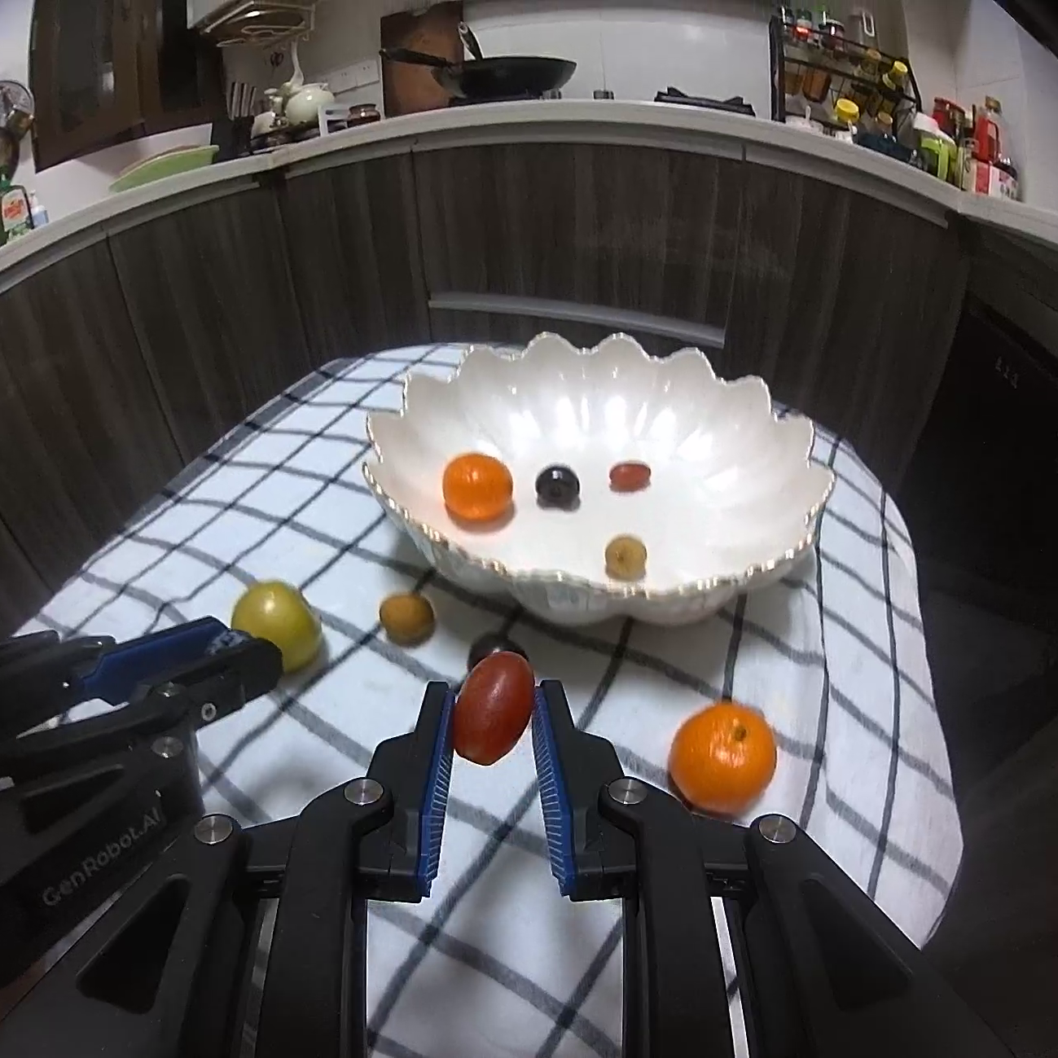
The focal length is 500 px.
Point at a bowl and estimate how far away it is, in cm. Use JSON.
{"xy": [730, 423], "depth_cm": 32.9}
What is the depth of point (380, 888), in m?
0.06
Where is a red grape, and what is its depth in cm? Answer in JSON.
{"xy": [494, 721], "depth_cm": 11.1}
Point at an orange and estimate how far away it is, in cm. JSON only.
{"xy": [722, 757], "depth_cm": 16.7}
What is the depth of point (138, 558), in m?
0.31
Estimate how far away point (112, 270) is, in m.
0.59
